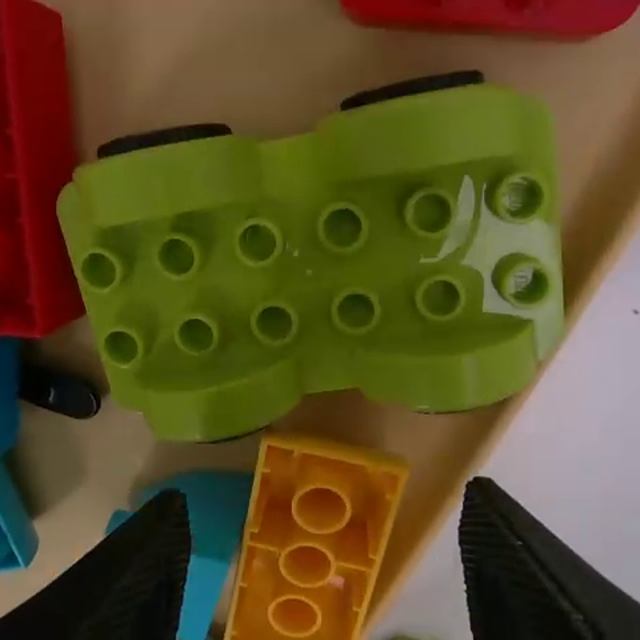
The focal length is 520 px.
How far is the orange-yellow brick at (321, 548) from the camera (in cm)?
11.5
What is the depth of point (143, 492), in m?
0.147
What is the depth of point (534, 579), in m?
0.062
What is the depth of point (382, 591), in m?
0.134
